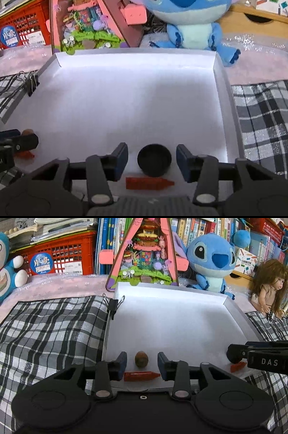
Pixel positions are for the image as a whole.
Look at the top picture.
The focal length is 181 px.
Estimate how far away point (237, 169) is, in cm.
7.3
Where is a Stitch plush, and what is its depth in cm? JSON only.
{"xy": [187, 5], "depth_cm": 23.1}
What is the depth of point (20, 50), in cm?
39.6
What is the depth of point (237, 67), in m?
0.290
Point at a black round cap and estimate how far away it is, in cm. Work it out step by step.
Location: (154, 160)
Edges: (137, 160), (171, 160)
Apparent span = 171 − 137 = 34 px
True span ≈ 3.4 cm
Distance = focal length × true span / apparent span = 181 × 3.4 / 34 = 18.1 cm
